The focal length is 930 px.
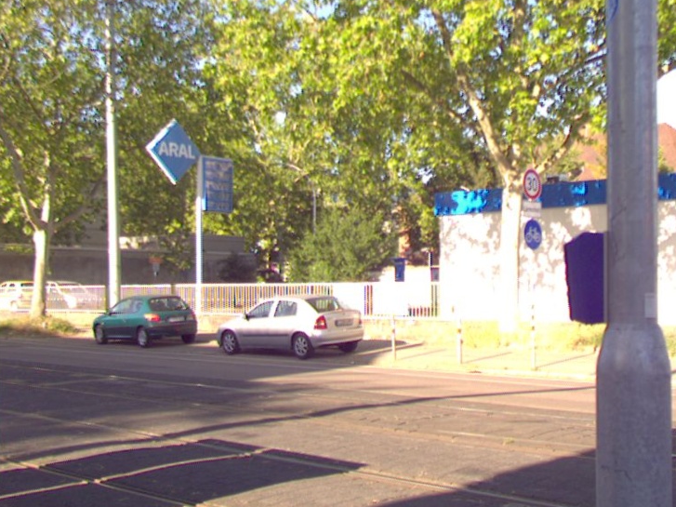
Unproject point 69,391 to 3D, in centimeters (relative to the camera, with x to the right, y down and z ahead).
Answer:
(-370, 186, 1302)

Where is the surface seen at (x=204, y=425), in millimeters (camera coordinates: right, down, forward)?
(-1336, 1686, 9402)

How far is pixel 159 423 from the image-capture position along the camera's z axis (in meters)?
9.48

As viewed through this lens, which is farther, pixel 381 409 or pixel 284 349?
pixel 284 349

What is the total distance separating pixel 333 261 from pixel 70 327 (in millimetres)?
9373

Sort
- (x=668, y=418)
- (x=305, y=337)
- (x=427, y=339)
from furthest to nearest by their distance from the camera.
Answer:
(x=427, y=339) > (x=305, y=337) > (x=668, y=418)

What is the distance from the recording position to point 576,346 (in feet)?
64.1

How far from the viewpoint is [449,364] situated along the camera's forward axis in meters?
19.0

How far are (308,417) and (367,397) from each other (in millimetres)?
2033

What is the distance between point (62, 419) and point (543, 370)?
10063 millimetres

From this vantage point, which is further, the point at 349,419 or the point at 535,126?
the point at 535,126

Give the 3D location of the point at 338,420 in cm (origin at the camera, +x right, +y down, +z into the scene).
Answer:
(1, 169, 957)

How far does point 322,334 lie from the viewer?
828 inches

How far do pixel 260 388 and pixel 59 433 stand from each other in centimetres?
417

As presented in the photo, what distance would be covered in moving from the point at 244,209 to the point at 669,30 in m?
60.7

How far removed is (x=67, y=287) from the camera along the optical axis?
146ft

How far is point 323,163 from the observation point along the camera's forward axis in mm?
54397

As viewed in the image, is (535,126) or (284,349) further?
(284,349)

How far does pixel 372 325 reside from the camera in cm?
2539

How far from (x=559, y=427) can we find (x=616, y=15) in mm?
7454

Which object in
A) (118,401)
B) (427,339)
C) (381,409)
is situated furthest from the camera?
(427,339)

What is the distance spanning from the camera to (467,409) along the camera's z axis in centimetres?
1046

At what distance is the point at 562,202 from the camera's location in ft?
84.5
